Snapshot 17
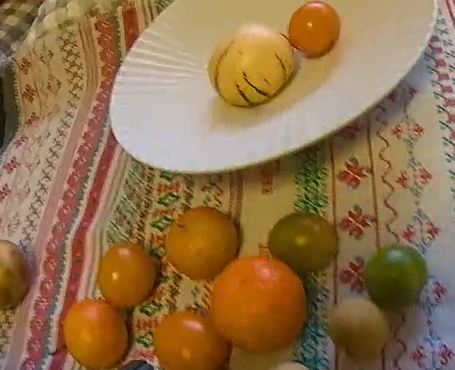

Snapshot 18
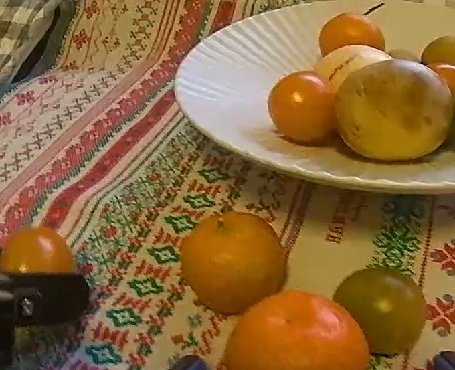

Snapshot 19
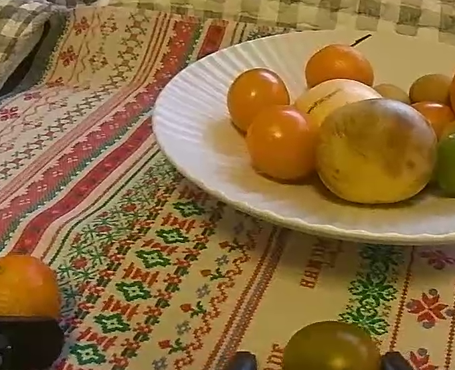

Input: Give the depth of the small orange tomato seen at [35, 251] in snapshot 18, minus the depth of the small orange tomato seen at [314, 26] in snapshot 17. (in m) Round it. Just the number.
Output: -0.12
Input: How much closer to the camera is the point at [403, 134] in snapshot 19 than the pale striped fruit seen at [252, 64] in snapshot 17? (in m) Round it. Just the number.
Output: 0.11
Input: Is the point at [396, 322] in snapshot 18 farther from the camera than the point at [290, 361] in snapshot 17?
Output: no
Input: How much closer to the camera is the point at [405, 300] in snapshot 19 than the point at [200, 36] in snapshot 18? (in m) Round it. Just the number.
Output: 0.20
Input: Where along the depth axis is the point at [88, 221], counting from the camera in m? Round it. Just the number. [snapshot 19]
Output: 0.24
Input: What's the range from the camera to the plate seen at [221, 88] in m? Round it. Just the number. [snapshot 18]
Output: 0.26
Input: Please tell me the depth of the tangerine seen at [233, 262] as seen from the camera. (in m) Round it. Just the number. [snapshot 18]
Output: 0.17
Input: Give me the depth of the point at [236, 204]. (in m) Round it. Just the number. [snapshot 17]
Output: 0.28
